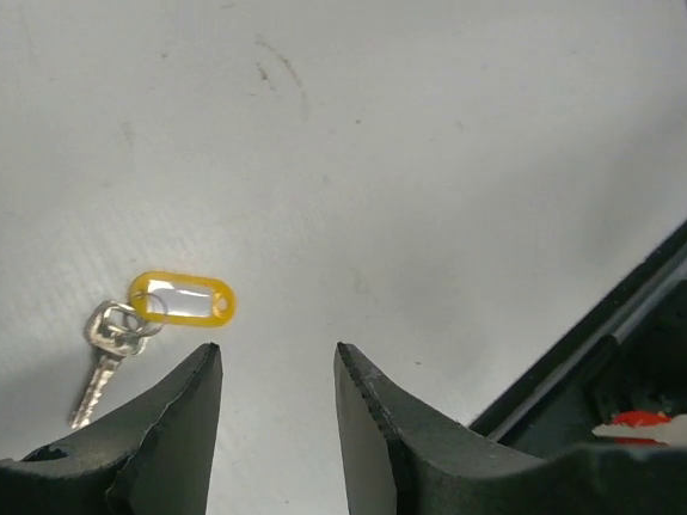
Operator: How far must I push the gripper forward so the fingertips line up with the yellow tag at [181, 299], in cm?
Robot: 6.6 centimeters
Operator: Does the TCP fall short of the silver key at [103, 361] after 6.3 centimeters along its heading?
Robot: No
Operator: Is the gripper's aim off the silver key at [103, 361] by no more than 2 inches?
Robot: No
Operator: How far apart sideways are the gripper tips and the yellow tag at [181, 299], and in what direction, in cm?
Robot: Left by 4.6 centimeters
